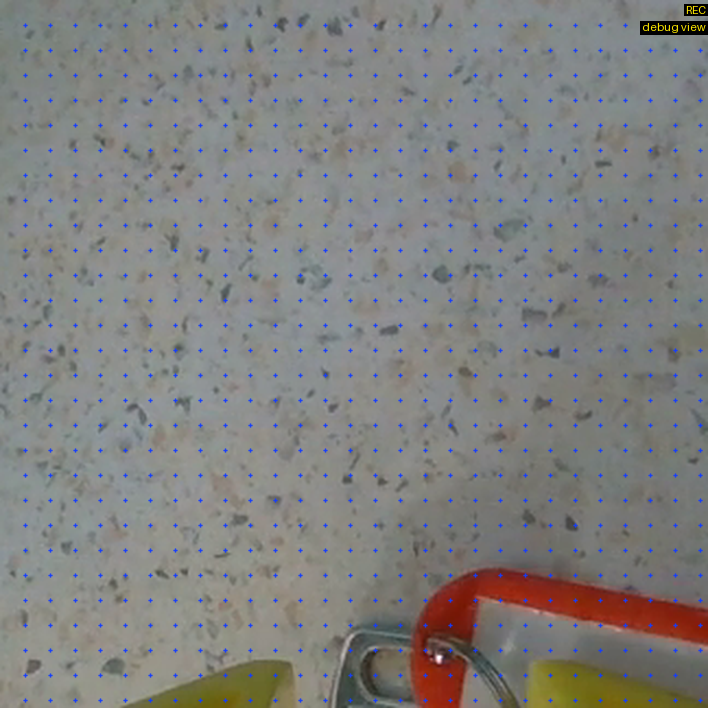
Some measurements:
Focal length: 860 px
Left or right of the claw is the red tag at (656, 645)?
Right.
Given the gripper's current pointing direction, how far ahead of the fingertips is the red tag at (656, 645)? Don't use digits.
Six millimetres.
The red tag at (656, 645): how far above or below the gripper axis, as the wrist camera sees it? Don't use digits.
Up: two millimetres.
